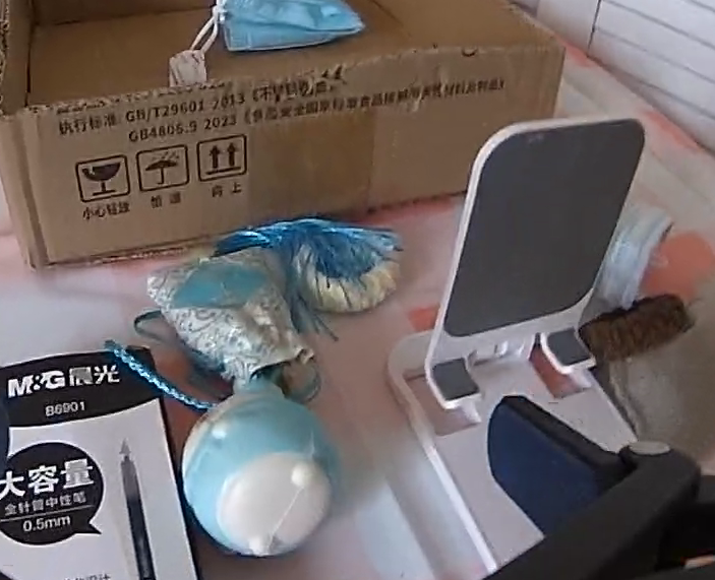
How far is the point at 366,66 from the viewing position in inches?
11.68

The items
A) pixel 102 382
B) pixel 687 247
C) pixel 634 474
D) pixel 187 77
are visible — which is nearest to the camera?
pixel 634 474

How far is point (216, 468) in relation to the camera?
0.661 ft

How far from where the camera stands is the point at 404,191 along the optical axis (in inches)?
13.76

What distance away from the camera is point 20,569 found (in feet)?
0.62

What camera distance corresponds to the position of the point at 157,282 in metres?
0.29

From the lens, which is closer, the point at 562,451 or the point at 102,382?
the point at 562,451

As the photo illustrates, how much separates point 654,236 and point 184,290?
0.579 ft

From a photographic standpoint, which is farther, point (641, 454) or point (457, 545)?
point (457, 545)

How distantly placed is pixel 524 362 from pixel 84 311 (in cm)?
17.6

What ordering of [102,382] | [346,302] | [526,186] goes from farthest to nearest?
[346,302] > [102,382] > [526,186]

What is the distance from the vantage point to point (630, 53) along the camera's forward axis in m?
0.53

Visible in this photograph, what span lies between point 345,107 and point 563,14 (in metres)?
0.33

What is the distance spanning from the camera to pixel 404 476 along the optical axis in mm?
251

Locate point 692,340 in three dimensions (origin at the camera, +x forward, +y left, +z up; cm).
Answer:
(27.2, -13.0, -2.1)

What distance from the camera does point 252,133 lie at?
29.6cm

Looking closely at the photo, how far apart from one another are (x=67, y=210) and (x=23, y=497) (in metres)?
0.13

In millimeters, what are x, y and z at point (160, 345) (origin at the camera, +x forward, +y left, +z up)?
(284, 75, -22)

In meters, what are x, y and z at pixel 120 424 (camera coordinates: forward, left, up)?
(0.230, 0.074, -0.044)

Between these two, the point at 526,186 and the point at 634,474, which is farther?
the point at 526,186

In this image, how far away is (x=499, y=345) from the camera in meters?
0.28

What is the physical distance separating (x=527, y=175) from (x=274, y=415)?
100mm

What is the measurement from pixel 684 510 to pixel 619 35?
520mm
